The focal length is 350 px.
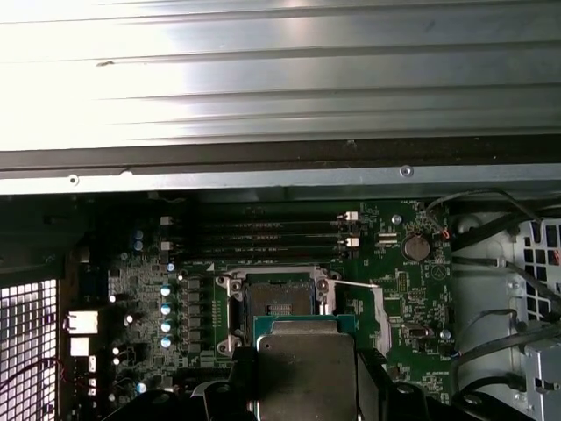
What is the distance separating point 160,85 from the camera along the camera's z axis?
321 millimetres

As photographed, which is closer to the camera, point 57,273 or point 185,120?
point 57,273

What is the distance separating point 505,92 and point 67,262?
40.0 cm

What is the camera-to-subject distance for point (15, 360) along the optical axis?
8.64 inches

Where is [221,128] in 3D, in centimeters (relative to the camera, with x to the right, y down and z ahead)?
(-5.4, -7.9, 31.7)

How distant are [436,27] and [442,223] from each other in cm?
18.3

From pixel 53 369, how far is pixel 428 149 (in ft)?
0.94

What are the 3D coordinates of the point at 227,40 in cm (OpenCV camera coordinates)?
(-5.0, -16.3, 32.1)

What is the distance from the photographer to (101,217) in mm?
293

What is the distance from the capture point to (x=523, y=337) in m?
0.21

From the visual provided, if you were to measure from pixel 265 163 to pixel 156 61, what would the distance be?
0.24m

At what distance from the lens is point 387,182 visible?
0.14m

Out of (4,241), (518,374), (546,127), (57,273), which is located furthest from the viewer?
(546,127)

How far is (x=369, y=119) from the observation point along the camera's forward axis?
0.31 meters

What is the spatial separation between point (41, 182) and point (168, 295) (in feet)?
0.54

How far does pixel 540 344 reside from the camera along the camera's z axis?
204 mm

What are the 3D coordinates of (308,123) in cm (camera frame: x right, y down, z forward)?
(2.6, -8.4, 31.5)

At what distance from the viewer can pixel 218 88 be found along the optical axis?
0.32 metres

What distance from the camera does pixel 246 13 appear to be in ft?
1.06

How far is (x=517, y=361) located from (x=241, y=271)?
241mm

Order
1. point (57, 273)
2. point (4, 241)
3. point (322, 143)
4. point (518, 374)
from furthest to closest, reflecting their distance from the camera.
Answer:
point (518, 374), point (57, 273), point (4, 241), point (322, 143)

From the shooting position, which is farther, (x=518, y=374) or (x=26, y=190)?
(x=518, y=374)

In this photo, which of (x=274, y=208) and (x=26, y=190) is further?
(x=274, y=208)
